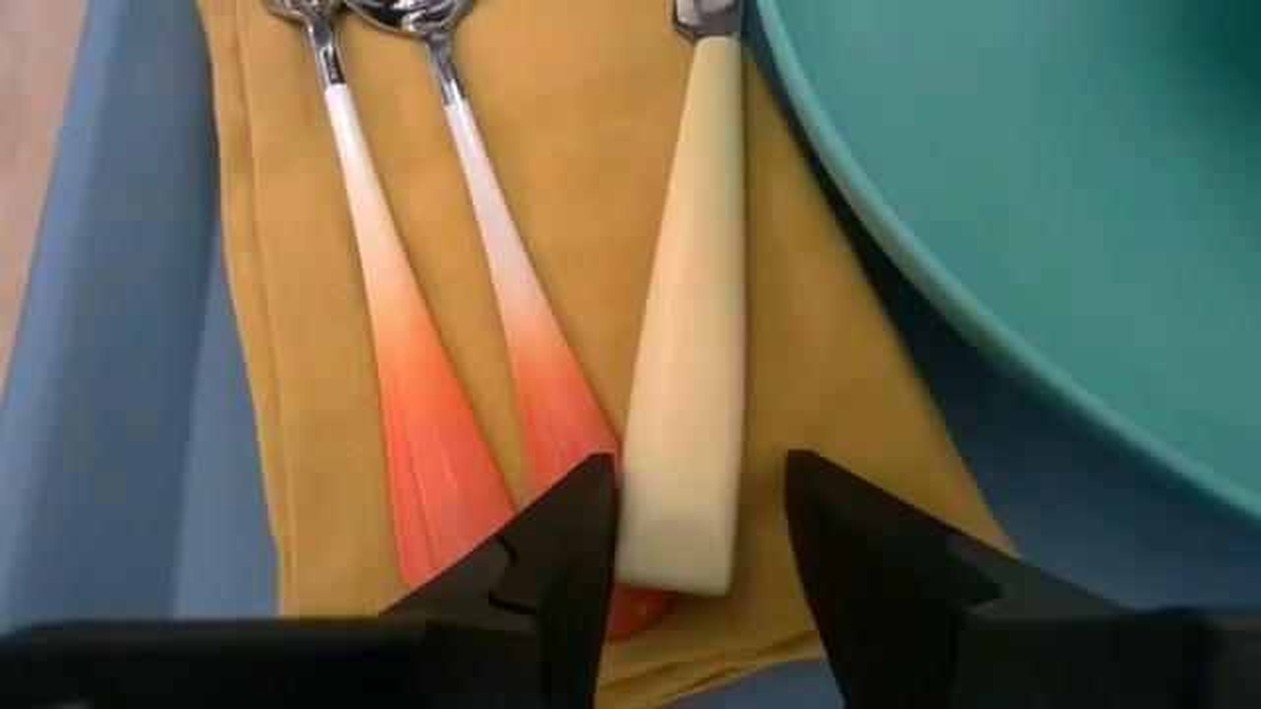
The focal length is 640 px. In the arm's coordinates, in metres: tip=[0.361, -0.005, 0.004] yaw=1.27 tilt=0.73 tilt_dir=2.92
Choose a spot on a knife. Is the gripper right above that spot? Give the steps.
Knife: pixel (684, 420)
Spot straight below the gripper: (694, 471)
Offset right in the image ≈ -0.001 m
Offset up in the image ≈ 0.006 m
Image right, in the arm's axes = (cos(yaw), sin(yaw)) = (cos(1.27), sin(1.27)) = (0.296, 0.955)
Image up, in the arm's axes = (-sin(yaw), cos(yaw)) = (-0.955, 0.296)
Move = offset right * image right + offset up * image up = -0.001 * (0.296, 0.955) + 0.006 * (-0.955, 0.296) = (-0.006, 0.001) m
New position = tip + move = (0.361, -0.005) + (-0.006, 0.001) = (0.355, -0.004) m
Length of the move = sqrt((-0.006)^2 + 0.001^2) = 0.006 m
Lined up (within 0.02 m)? 0.006 < 0.02, so yes
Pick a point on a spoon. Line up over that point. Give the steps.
Spoon: pixel (566, 430)
Spot straight below the gripper: (694, 471)
Offset right in the image ≈ -0.022 m
Offset up in the image ≈ 0.007 m
Image right, in the arm's axes = (cos(yaw), sin(yaw)) = (cos(1.27), sin(1.27)) = (0.296, 0.955)
Image up, in the arm's axes = (-sin(yaw), cos(yaw)) = (-0.955, 0.296)
Move = offset right * image right + offset up * image up = -0.022 * (0.296, 0.955) + 0.007 * (-0.955, 0.296) = (-0.013, -0.019) m
New position = tip + move = (0.361, -0.005) + (-0.013, -0.019) = (0.348, -0.024) m
Length of the move = sqrt((-0.013)^2 + (-0.019)^2) = 0.023 m
Already lined up (within 0.02 m)? 0.023 >= 0.02, so no
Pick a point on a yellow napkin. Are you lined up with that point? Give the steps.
Yellow napkin: pixel (572, 62)
Spot straight below the gripper: (694, 471)
Offset right in the image ≈ -0.023 m
Offset up in the image ≈ 0.090 m
Image right, in the arm's axes = (cos(yaw), sin(yaw)) = (cos(1.27), sin(1.27)) = (0.296, 0.955)
Image up, in the arm's axes = (-sin(yaw), cos(yaw)) = (-0.955, 0.296)
Move = offset right * image right + offset up * image up = -0.023 * (0.296, 0.955) + 0.090 * (-0.955, 0.296) = (-0.093, 0.005) m
New position = tip + move = (0.361, -0.005) + (-0.093, 0.005) = (0.268, 0.000) m
Length of the move = sqrt((-0.093)^2 + 0.005^2) = 0.093 m
Lined up (within 0.02 m)? 0.093 >= 0.02, so no
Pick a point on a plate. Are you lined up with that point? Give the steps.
Plate: pixel (1035, 127)
Spot straight below the gripper: (694, 471)
Offset right in the image ≈ 0.070 m
Offset up in the image ≈ 0.065 m
Image right, in the arm's axes = (cos(yaw), sin(yaw)) = (cos(1.27), sin(1.27)) = (0.296, 0.955)
Image up, in the arm's axes = (-sin(yaw), cos(yaw)) = (-0.955, 0.296)
Move = offset right * image right + offset up * image up = 0.070 * (0.296, 0.955) + 0.065 * (-0.955, 0.296) = (-0.041, 0.086) m
New position = tip + move = (0.361, -0.005) + (-0.041, 0.086) = (0.320, 0.081) m
Length of the move = sqrt((-0.041)^2 + 0.086^2) = 0.095 m
Lined up (within 0.02 m)? 0.095 >= 0.02, so no
